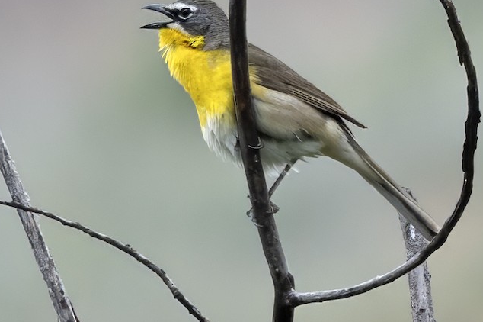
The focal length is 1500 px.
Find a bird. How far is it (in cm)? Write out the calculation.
Position in the image: (273, 104)
Opposite edges: (144, 8), (437, 230)
Size in pixels = sqrt((437 - 144)^2 + (230 - 8)^2) = 368 px
Actual size ≈ 17.5 cm
Distance = focal length * actual size / size in pixels = 1500 * 17.5 / 368 = 71.3 cm
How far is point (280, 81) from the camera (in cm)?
71.9
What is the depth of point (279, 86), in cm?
71.7
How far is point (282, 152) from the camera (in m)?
0.717
